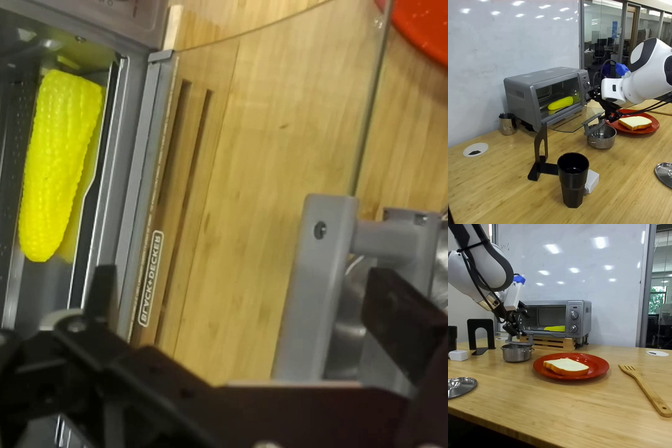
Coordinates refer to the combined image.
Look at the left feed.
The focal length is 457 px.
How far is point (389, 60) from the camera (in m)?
0.255
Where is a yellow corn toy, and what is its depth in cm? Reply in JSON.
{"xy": [59, 165], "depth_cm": 36.0}
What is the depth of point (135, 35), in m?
0.309
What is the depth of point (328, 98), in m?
0.280
